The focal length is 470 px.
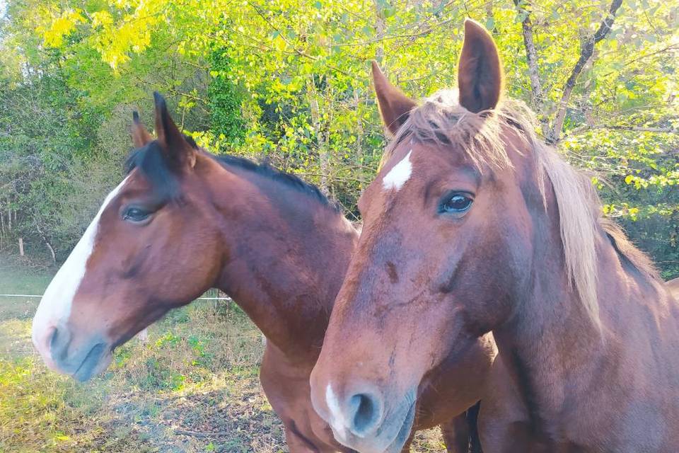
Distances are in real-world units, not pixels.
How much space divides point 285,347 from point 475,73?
65.5 inches

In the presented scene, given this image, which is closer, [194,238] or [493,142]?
[493,142]

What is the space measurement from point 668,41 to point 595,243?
2.83m

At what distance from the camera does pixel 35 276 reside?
17.7m

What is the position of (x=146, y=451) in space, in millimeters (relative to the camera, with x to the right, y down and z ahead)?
(-1730, 2016, 4211)

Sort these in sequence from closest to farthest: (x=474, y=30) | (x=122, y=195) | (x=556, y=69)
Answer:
(x=474, y=30) < (x=122, y=195) < (x=556, y=69)

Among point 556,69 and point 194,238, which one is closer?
point 194,238

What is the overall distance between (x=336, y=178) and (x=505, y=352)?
174 inches

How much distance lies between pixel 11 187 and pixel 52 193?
95.4 inches

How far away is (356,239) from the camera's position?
267 cm

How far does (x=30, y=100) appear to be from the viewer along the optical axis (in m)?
20.2

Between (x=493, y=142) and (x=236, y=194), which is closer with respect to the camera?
(x=493, y=142)

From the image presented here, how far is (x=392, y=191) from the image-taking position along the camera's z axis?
139 centimetres

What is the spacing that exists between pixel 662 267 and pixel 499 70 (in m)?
9.69

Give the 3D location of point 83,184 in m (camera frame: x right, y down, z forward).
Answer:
(-8.18, -1.35, 15.01)

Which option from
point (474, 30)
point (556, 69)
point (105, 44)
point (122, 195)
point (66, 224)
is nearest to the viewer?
point (474, 30)

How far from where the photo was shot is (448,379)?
2.54 metres

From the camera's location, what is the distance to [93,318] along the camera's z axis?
2.07 metres

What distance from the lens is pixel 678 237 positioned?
8.87 m

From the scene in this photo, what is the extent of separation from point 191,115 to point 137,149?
12.2m

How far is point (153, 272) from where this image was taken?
2.17 m

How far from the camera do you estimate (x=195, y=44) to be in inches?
280

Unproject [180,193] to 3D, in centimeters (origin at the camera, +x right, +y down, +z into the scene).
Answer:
(-77, -16, 226)
